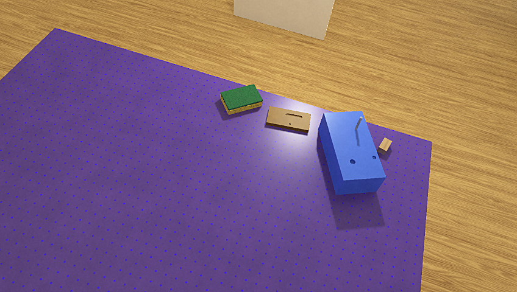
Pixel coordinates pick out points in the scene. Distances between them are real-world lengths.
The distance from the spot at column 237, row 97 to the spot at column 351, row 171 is 38 centimeters.
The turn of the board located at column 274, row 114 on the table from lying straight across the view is 10 degrees.
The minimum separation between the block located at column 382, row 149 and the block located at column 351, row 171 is 4 centimeters.
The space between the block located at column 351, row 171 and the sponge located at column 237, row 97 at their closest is 17 centimeters.
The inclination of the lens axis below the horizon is 55 degrees.
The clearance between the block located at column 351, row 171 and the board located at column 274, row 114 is 3 centimeters.
